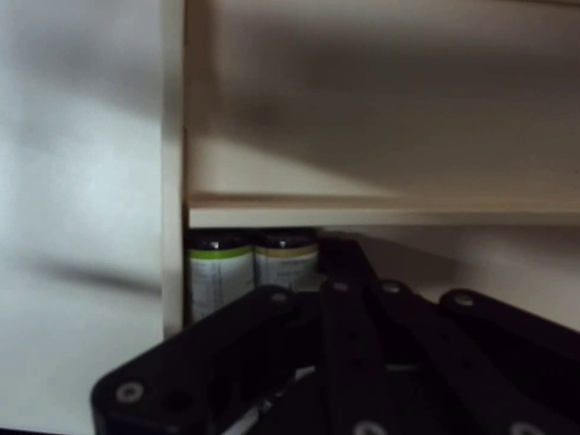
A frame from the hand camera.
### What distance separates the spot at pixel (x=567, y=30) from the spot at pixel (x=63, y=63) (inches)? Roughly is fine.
Just about 8 inches.

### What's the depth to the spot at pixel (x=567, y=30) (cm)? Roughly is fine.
That's 19 centimetres.

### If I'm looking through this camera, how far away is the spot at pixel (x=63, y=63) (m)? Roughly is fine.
Looks like 0.14 metres.

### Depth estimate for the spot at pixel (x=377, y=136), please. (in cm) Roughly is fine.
Approximately 18 centimetres.

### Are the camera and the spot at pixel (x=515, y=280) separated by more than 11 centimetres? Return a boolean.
True

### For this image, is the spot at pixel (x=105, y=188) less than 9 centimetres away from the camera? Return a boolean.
False

